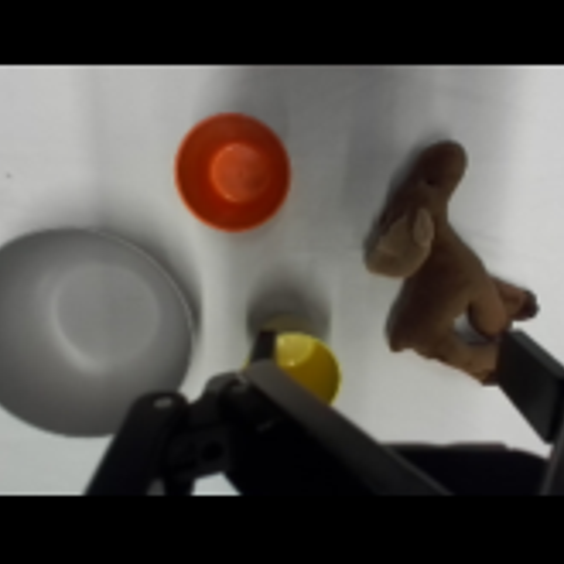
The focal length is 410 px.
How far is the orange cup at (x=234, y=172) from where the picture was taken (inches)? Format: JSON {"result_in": 14.3}
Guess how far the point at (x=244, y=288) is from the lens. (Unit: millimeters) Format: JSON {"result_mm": 390}
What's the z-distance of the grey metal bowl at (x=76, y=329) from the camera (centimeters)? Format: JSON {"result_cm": 39.2}
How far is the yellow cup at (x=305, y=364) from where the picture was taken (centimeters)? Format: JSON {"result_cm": 38.8}
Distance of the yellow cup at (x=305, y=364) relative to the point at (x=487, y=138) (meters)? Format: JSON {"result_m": 0.264}
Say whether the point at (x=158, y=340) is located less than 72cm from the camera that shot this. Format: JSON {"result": true}
